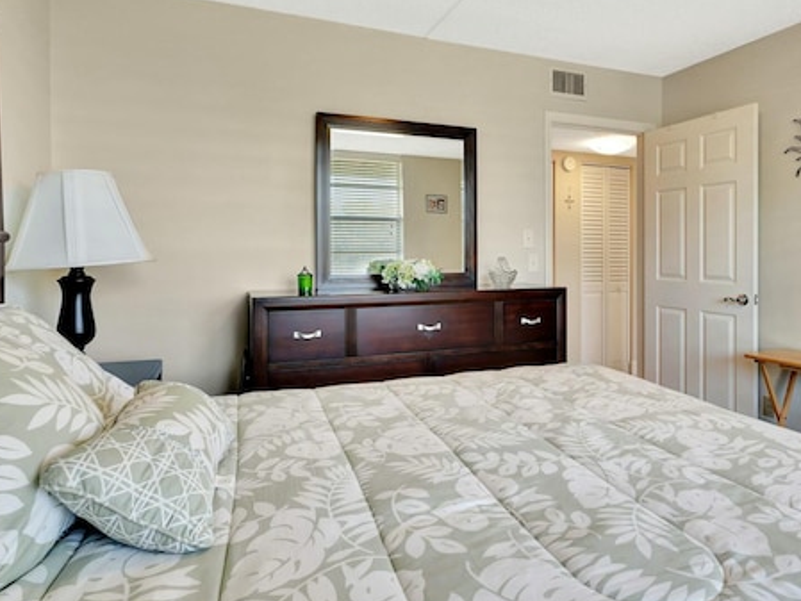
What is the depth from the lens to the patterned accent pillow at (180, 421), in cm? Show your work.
Edges: (125, 406), (229, 445)
Real span across the view ~ 23.4 cm
Span in pixels = sqrt((229 - 125)**2 + (445 - 406)**2) = 111 px
Focal length ~ 530 px
Depth = focal length * real span / span in pixels = 530 * 23.4 / 111 = 111.7 cm
